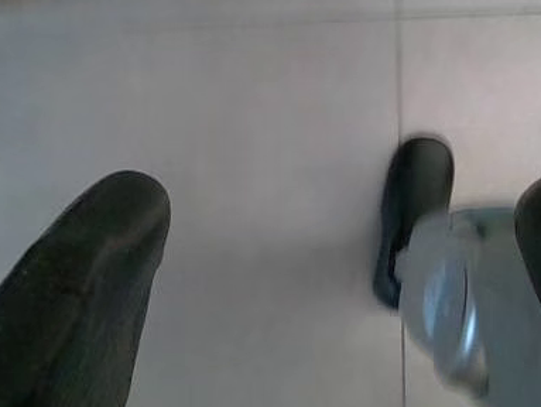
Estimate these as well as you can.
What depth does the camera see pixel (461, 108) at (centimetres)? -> I'd estimate 59.6 centimetres.
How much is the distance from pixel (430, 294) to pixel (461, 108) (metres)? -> That's roughly 0.329 metres.
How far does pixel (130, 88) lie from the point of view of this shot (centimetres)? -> 60.9 centimetres or so.
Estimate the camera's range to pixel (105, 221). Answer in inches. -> The camera is 3.3 inches from pixel (105, 221).
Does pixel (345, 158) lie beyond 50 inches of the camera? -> Nope.
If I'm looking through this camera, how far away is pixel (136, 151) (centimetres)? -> Its depth is about 61.7 centimetres.
